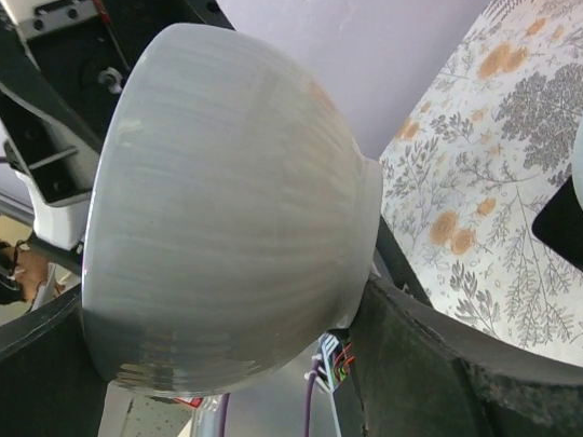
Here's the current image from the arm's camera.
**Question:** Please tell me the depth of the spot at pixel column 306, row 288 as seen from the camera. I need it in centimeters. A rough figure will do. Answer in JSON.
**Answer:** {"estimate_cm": 12}

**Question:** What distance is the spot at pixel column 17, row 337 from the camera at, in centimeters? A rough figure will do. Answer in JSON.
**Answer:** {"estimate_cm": 8}

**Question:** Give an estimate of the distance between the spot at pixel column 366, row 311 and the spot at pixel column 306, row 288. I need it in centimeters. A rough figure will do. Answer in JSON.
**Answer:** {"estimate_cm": 2}

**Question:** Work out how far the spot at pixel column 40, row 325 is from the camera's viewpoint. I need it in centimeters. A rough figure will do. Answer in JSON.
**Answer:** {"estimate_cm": 9}

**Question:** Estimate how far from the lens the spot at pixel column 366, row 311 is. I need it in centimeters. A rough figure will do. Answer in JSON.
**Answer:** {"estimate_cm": 13}

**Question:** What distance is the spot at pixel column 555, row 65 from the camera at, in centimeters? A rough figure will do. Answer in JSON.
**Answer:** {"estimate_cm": 47}

